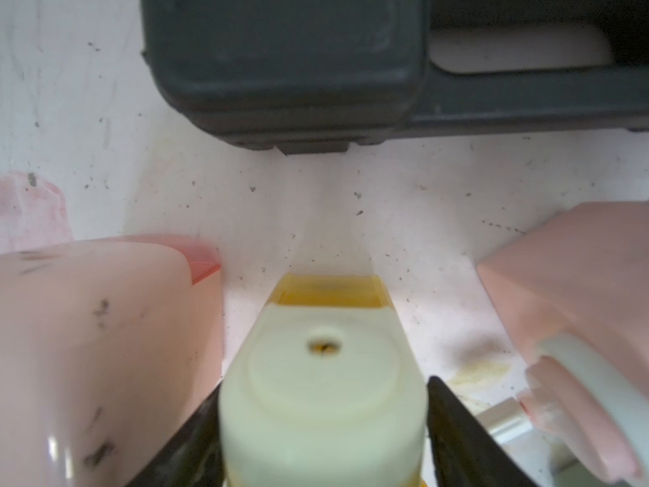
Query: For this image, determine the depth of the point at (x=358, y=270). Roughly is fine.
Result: 0.13 meters
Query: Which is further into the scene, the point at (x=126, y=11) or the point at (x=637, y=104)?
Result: the point at (x=126, y=11)
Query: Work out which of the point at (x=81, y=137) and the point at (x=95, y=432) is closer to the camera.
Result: the point at (x=95, y=432)
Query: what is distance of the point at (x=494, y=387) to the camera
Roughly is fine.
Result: 0.14 meters
